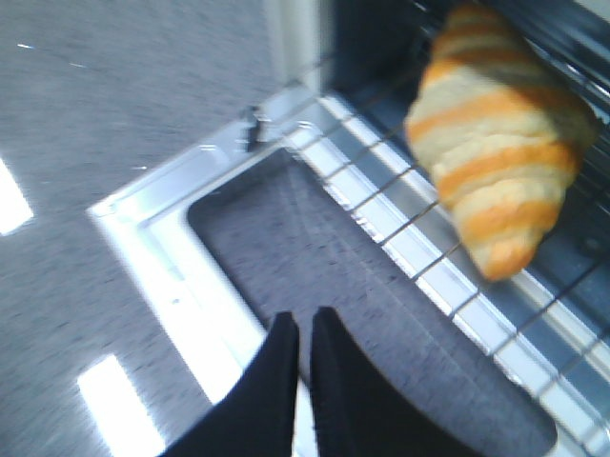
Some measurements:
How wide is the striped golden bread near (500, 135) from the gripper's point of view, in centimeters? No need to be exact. Somewhere near 9 cm.
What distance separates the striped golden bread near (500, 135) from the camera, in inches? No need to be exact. About 8 in.
